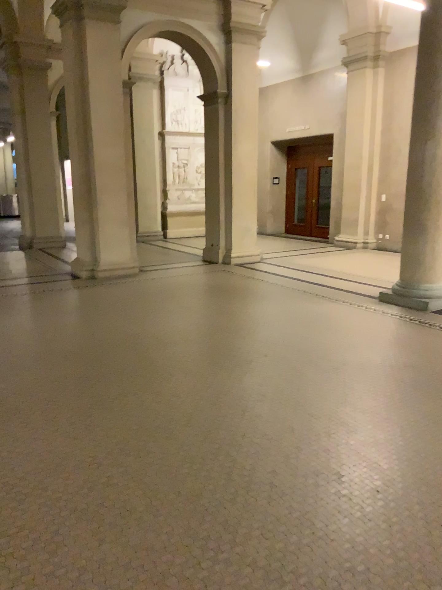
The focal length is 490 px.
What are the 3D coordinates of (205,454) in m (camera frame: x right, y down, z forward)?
(-0.09, 0.93, 2.76)

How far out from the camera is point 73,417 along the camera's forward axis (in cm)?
320

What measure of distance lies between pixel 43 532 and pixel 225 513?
81cm

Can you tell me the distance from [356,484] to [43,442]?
1785 mm

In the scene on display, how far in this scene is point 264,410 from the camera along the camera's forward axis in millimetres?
3287

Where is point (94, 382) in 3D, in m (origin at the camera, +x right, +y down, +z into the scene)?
(-0.96, 0.72, 3.75)

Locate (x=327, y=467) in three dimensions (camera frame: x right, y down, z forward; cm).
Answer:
(57, 96, 262)

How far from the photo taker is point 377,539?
210 centimetres

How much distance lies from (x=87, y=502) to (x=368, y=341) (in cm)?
314

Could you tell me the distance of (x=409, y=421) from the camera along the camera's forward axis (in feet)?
10.3

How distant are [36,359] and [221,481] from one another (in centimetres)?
238

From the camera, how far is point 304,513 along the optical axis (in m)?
2.26

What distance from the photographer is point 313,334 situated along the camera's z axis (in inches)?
192

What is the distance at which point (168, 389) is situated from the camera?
361cm

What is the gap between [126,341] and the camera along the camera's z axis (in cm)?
470

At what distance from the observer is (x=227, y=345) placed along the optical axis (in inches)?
179

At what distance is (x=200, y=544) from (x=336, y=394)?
1748mm

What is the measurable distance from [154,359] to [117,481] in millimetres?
1747
